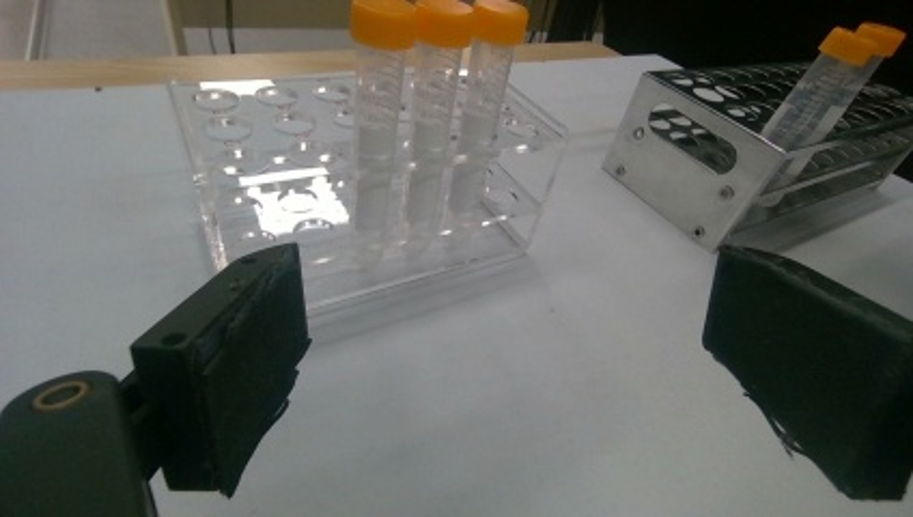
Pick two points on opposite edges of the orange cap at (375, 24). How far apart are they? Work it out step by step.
Real size ≈ 2.0 cm
Endpoints: (349, 24), (414, 24)
Size in pixels = 414 - 349 = 65 px
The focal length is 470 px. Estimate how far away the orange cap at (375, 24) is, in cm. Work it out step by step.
Distance = focal length × real size / size in pixels = 470 × 2.0 / 65 = 14.5 cm
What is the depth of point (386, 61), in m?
0.15
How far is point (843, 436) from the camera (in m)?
0.07
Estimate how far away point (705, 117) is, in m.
0.27
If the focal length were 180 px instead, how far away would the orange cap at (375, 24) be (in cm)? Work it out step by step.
Distance = focal length × real size / size in pixels = 180 × 2.0 / 65 = 5.5 cm
